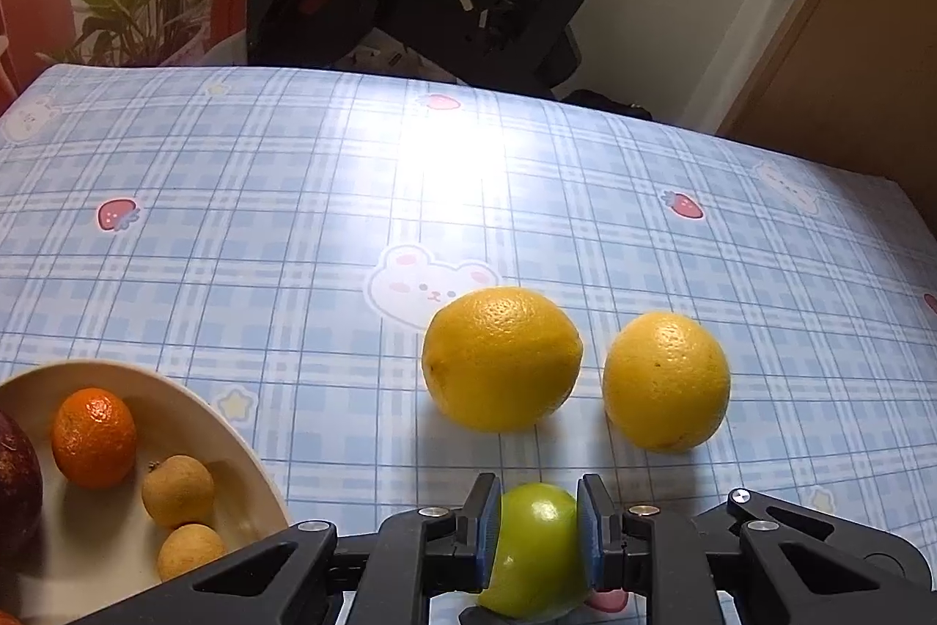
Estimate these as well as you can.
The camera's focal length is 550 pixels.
1. If a detector's box for the lemon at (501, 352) landed squarely on the fruit at (94, 435), is the box displaced to the right or left of where it belongs?
left
2. Splitting the picture with one vertical line so the fruit at (94, 435) and the lemon land on different sides, which side gets the lemon: right or left?
right
